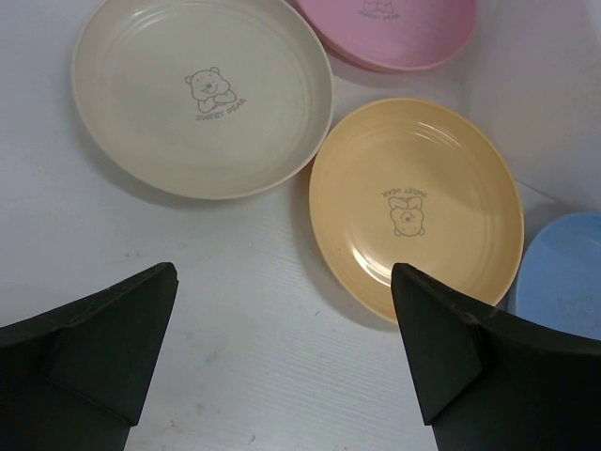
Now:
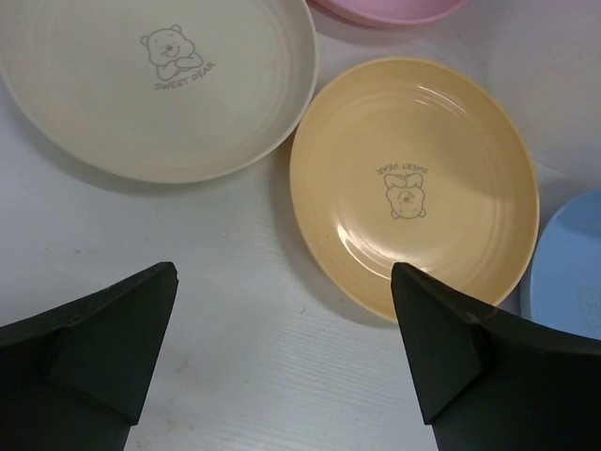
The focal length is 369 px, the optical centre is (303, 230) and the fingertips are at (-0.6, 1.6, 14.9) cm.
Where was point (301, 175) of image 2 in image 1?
[319, 196]
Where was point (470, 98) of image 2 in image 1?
[463, 132]
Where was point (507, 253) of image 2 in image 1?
[496, 267]
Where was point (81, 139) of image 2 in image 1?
[133, 159]
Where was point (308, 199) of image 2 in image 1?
[324, 217]
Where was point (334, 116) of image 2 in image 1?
[347, 146]
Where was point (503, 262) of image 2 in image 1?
[493, 275]
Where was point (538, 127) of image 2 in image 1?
[522, 157]
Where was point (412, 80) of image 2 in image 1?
[414, 117]
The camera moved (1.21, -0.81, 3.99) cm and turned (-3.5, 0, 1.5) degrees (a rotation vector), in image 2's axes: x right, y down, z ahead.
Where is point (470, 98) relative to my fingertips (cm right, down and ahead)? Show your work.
Match in image 1: (463, 132)
Lens distortion: small
Corrected for the turn = (463, 132) rotated by (3.5, 0, -1.5) degrees = (463, 103)
Parallax in x = 463 − 470 = -7 px, too small to triangulate
Depth by eye ≈ 29.1 cm
Right of the camera ≈ 13.3 cm
Down from the camera ≈ -10.6 cm
From the fingertips = (right, down, depth) − fingertips = (13.3, -10.6, 29.1) − (-0.6, 1.6, 14.9) = (13.9, -12.2, 14.2) cm
Between the fingers? no
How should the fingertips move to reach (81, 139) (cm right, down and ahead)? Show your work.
Match in image 1: (133, 159)
Lens distortion: small
Corrected for the turn = (133, 159) rotated by (3.5, 0, -1.5) degrees = (129, 140)
Parallax in x = 129 − 81 = 48 px
Pixels from centre = 129 − 303 = -174 px
Depth = (focal length × move right − pixels from centre × move ahead) ÷ parallax = (369 × 1.21 − (-174) × 3.99) ÷ 48 = (446.49 − (-694.26)) ÷ 48 = 1140.75 ÷ 48 = 23.8 cm
Right of the camera ≈ -14.5 cm
Down from the camera ≈ -6.0 cm
From the fingertips = (right, down, depth) − fingertips = (-14.5, -6.0, 23.8) − (-0.6, 1.6, 14.9) = (-13.9, -7.6, 8.9) cm
Between the fingers? no
